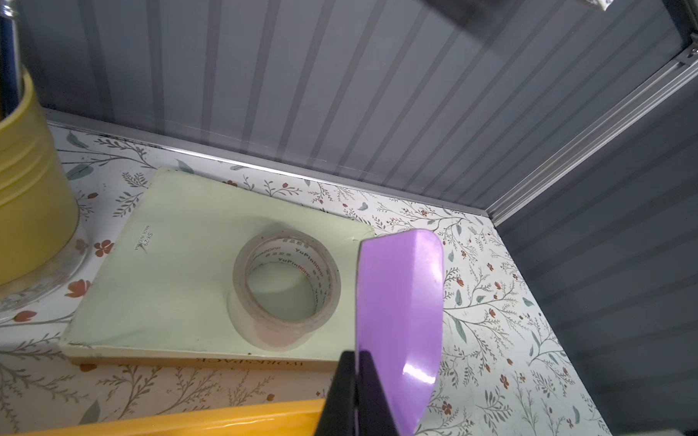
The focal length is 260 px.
point (235,277) or point (346,37) in front - Point (235,277).
